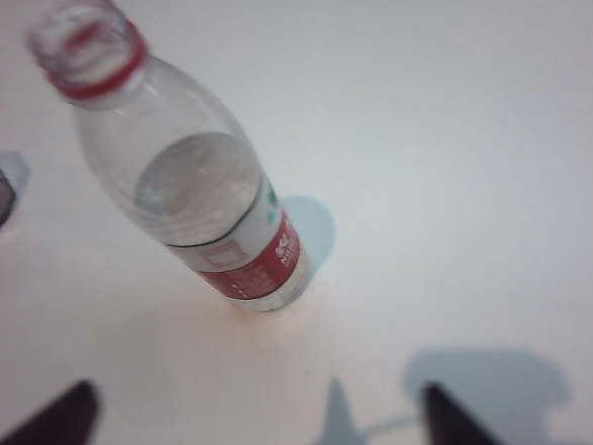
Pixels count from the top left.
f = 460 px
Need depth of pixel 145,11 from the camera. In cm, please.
roughly 50.1cm
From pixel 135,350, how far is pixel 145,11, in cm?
roughly 36.5cm
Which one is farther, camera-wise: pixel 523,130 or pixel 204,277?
pixel 523,130
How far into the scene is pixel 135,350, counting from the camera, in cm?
roughly 33.5cm
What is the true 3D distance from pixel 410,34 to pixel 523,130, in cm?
roughly 13.7cm
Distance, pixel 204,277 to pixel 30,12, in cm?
roughly 48.3cm
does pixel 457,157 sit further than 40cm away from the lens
no
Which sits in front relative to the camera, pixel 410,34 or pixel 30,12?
pixel 410,34
